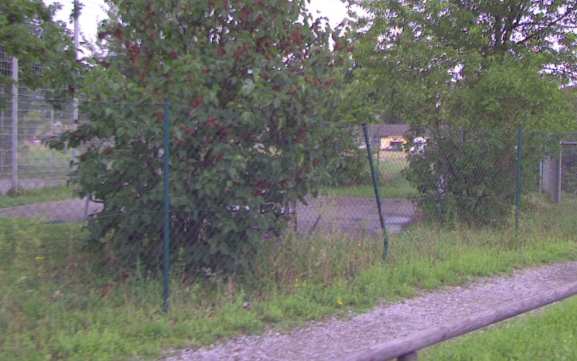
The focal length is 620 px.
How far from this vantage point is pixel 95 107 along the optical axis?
570 cm

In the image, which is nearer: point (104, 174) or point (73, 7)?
point (104, 174)

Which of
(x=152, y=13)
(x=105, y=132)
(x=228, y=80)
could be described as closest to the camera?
(x=105, y=132)

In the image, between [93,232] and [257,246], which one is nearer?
[93,232]

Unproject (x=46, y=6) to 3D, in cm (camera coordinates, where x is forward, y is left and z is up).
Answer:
(941, 377, 261)

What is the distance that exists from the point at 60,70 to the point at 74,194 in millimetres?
1328

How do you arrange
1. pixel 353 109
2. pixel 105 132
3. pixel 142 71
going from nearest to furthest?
1. pixel 105 132
2. pixel 142 71
3. pixel 353 109

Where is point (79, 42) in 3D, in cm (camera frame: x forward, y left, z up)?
(724, 251, 159)

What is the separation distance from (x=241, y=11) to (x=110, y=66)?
5.64ft

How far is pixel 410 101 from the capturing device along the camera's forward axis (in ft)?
36.9

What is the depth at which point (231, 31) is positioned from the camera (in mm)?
6849

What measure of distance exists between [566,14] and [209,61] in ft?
34.5

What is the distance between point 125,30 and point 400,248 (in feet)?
15.2

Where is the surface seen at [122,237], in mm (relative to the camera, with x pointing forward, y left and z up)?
(6377, 1733, -564)

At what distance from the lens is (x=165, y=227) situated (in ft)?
20.8

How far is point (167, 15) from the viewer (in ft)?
23.8

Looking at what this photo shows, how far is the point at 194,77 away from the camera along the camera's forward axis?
6422 mm

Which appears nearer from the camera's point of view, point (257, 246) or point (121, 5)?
point (121, 5)

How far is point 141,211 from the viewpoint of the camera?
236 inches

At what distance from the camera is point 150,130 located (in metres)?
5.56

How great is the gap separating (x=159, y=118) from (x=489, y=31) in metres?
11.3

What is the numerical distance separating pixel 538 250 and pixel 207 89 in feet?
17.8

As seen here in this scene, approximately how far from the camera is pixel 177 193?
568 centimetres
